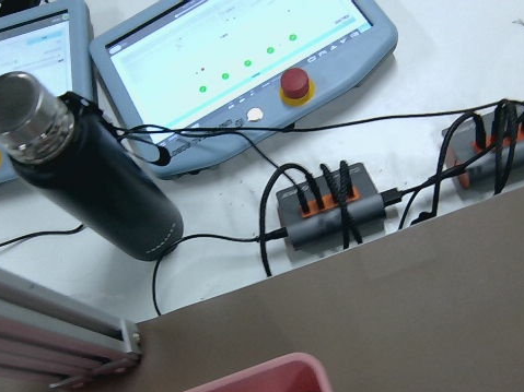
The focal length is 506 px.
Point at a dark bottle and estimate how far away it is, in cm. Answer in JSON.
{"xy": [87, 186], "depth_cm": 38.1}
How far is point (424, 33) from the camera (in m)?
0.565
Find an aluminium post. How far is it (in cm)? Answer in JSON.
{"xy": [33, 329], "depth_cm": 26.3}
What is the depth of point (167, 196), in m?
0.554
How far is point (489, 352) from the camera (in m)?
0.345
